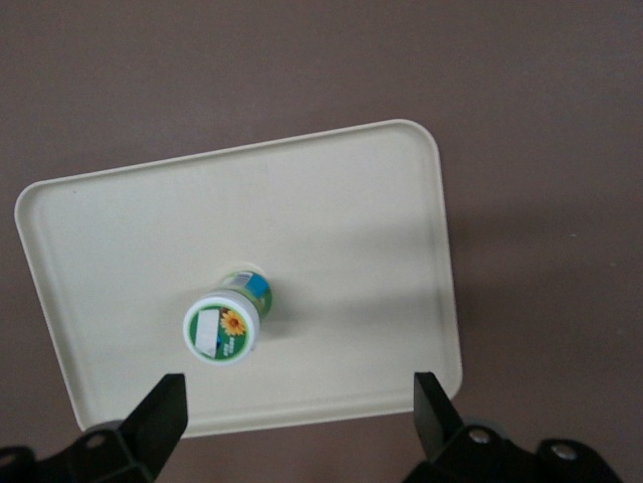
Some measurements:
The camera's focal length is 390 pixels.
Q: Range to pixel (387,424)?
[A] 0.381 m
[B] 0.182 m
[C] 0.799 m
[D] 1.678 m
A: A
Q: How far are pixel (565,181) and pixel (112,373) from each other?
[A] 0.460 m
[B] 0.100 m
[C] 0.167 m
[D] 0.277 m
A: A
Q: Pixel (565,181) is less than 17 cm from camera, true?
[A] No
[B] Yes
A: A
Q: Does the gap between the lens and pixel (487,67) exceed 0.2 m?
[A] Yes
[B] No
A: A
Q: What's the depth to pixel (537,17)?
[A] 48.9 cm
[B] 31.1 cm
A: B
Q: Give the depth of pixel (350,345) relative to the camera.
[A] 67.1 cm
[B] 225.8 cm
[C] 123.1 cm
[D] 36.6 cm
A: D
